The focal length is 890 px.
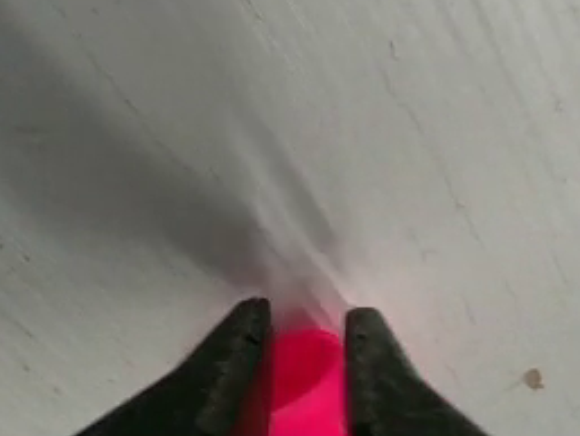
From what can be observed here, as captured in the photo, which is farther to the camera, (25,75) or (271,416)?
(271,416)

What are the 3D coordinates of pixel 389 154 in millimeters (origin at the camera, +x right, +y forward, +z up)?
(16, 143, 10)

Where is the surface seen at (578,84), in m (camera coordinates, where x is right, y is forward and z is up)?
(0.047, 0.140, 0.021)

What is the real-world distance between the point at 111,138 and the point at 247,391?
4.7cm

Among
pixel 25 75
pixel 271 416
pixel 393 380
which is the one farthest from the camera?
pixel 271 416

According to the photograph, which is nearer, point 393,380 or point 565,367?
point 393,380

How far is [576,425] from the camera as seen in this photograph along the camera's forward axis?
0.644ft

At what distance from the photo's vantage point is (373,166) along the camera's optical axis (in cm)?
14.4

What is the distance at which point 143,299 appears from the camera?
0.507 ft

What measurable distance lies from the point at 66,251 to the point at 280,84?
0.04 m

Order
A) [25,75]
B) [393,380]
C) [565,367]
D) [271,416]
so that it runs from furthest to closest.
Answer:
[565,367], [271,416], [25,75], [393,380]

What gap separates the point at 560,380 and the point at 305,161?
82mm

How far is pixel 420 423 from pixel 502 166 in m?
0.07

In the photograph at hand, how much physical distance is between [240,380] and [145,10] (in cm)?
5.2

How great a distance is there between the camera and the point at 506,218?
0.509ft

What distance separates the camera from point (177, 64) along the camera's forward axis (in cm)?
12.9

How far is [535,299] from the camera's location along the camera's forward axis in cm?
16.9

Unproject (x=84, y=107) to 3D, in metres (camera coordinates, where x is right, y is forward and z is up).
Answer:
(-0.030, 0.131, 0.016)

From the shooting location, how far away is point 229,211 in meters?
0.15

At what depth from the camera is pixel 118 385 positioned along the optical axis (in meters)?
0.17

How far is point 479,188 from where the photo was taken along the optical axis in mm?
150

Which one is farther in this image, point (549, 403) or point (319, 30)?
point (549, 403)

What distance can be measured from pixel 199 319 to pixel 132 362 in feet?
0.05
